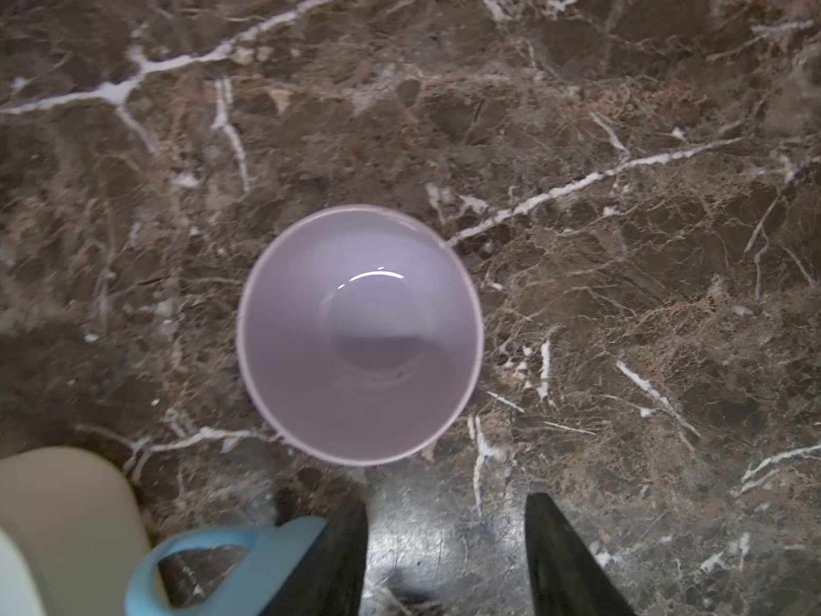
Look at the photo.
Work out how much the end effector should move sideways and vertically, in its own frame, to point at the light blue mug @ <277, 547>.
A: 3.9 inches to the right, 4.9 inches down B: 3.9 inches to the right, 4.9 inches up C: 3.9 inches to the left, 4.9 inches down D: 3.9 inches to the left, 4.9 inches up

C: 3.9 inches to the left, 4.9 inches down

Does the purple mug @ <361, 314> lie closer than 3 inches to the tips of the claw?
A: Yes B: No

B: No

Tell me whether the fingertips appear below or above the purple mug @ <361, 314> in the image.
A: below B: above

A: below

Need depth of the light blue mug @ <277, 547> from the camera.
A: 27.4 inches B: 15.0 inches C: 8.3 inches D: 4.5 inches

C: 8.3 inches

